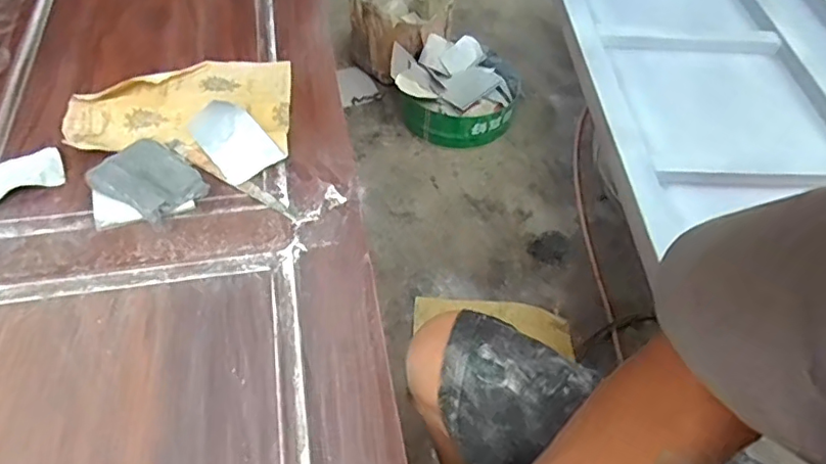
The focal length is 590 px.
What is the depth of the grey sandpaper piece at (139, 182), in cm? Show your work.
Edges: (95, 222), (195, 168)
Real size ≈ 12.4 cm
Size in the image = √((195 − 95)² + (222 − 168)²) = 114 px
Depth = focal length × real size / size in the image = 590 × 12.4 / 114 = 64.2 cm
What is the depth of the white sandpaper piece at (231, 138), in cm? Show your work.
Edges: (205, 106), (260, 172)
Real size ≈ 10.0 cm
Size in the image = √((260 − 205)² + (172 − 106)²) = 86 px
Depth = focal length × real size / size in the image = 590 × 10.0 / 86 = 68.6 cm
